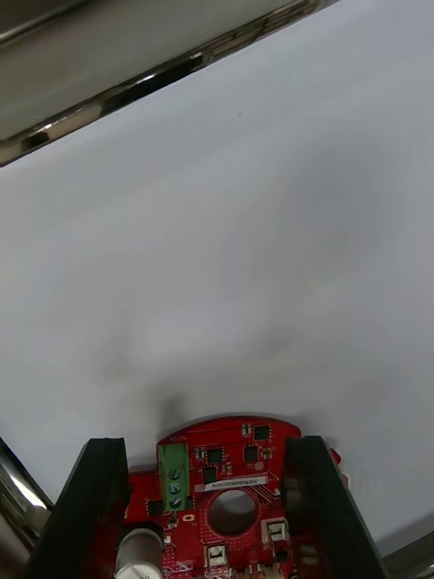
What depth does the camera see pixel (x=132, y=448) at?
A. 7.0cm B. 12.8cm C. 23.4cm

B

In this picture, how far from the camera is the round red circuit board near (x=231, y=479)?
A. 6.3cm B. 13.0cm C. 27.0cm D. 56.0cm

B

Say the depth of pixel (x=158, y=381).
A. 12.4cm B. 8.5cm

A

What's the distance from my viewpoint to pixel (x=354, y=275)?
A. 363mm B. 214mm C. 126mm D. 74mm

C

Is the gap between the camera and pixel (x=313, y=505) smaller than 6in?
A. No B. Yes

B

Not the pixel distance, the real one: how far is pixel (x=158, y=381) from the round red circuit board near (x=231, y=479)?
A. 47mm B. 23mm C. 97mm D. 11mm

A

